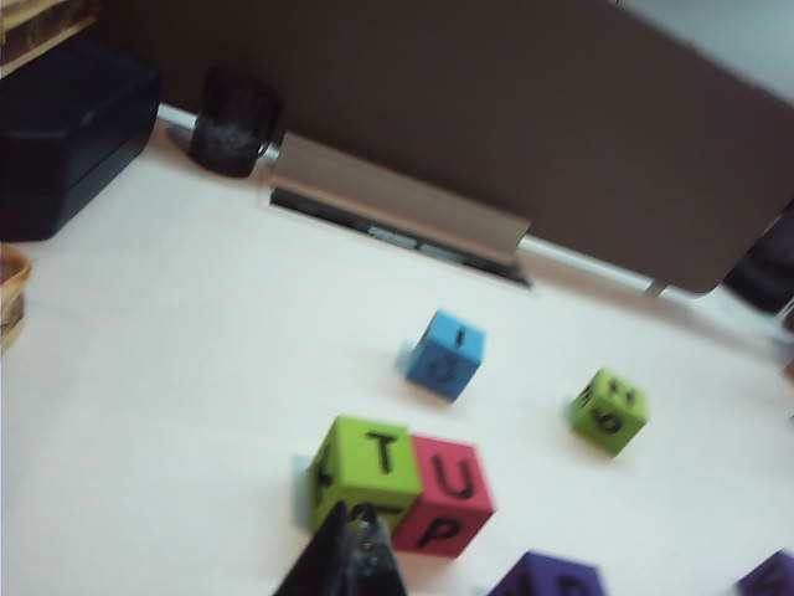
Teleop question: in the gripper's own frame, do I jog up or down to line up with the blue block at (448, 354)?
down
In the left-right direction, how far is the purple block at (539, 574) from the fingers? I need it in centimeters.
8.2 centimetres to the right
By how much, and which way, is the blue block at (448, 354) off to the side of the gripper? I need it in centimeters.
4.0 centimetres to the right
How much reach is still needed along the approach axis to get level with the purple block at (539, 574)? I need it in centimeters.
14.0 centimetres
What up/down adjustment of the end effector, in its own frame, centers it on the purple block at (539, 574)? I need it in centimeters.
21.0 centimetres down
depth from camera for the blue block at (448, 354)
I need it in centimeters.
47.3 centimetres
